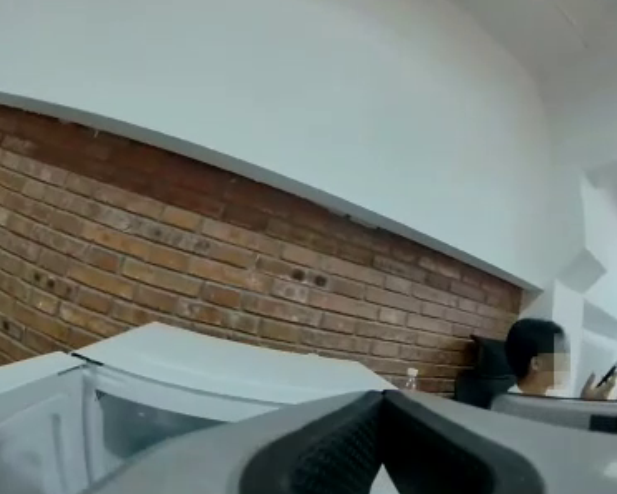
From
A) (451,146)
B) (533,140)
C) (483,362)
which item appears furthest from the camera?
(533,140)

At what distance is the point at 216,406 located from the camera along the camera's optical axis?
23.5 centimetres

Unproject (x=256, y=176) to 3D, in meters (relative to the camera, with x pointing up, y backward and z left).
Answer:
(0.196, -0.718, 0.149)

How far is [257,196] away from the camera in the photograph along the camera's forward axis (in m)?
0.776

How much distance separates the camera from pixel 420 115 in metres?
0.814

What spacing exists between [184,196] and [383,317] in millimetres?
722

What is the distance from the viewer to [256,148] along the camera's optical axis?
66.5 centimetres

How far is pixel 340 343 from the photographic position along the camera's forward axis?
747mm

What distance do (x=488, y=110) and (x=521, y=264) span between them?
30.64 inches

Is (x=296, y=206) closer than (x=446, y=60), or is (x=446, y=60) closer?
(x=296, y=206)

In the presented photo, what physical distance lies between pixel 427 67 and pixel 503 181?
0.608m

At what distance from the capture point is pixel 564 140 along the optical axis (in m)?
0.991

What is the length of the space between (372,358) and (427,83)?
108.6cm

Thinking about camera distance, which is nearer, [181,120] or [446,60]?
[181,120]

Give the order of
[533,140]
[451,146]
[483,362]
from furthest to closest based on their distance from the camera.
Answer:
[533,140] > [451,146] > [483,362]

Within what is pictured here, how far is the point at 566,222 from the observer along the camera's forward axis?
2.624 ft

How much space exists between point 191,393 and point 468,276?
1024 mm

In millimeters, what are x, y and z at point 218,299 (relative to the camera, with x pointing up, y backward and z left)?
(-141, -710, 257)

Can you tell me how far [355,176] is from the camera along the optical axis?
71.2 cm

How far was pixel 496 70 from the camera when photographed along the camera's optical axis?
1046 millimetres

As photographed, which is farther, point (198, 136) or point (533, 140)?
point (533, 140)

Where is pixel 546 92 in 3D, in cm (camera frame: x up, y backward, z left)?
(123.8, -115.5, -161.4)

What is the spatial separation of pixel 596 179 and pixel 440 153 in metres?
1.161
